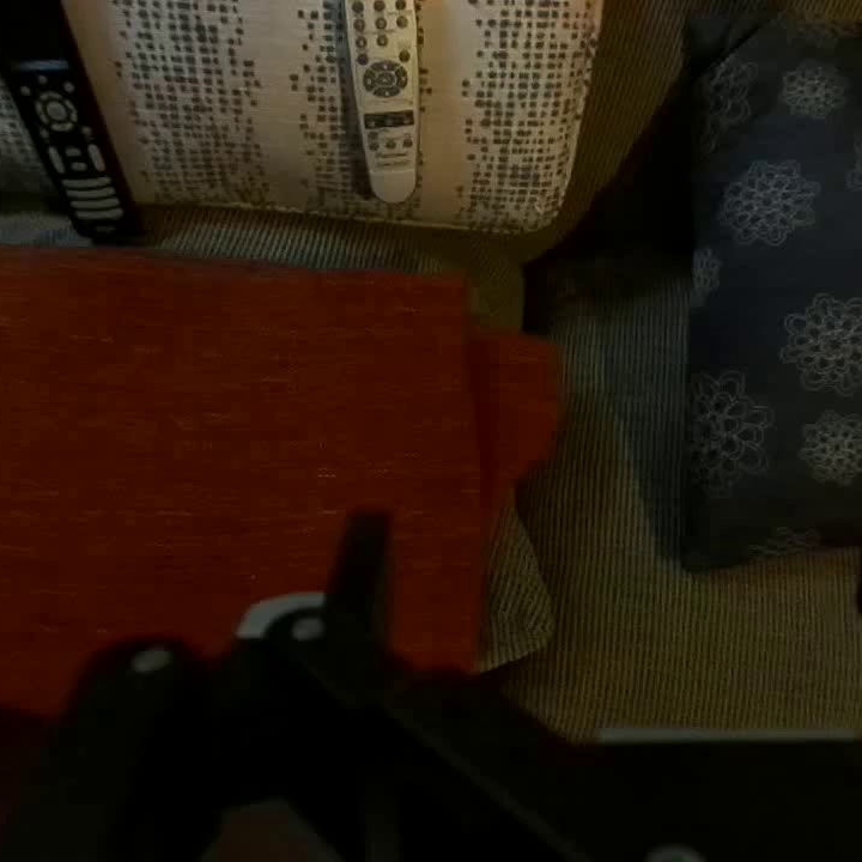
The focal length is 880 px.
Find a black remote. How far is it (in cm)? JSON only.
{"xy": [26, 34], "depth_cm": 57.3}
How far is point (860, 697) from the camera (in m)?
0.658
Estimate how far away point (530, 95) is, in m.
0.633
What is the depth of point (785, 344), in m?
0.658
